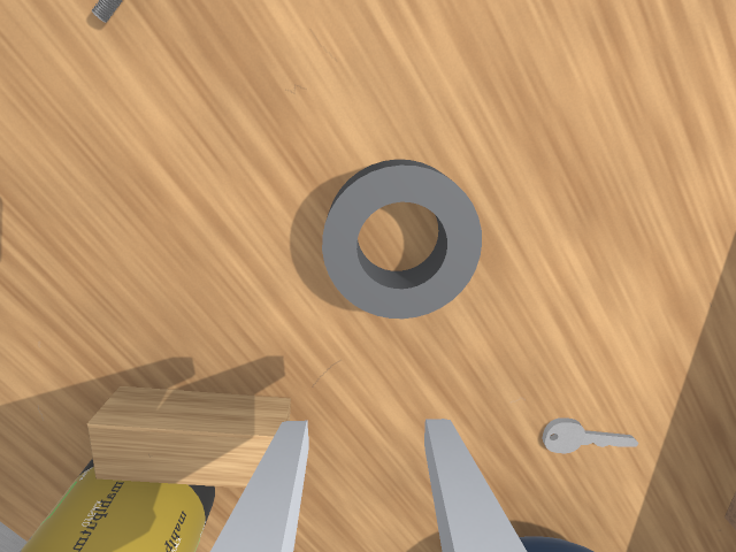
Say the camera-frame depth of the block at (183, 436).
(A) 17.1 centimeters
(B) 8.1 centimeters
A
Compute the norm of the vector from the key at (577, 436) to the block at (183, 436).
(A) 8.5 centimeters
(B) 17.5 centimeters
B
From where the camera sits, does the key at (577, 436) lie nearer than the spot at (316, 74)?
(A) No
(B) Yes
A
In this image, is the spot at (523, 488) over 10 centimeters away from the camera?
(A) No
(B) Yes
B
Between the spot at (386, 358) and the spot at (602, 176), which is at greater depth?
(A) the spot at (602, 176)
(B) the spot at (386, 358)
B
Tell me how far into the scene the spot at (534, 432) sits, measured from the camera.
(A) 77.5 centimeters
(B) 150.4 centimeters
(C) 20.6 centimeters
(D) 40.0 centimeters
C
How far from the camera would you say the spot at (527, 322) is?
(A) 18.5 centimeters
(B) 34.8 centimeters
A
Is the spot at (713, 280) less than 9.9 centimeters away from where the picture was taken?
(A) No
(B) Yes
A
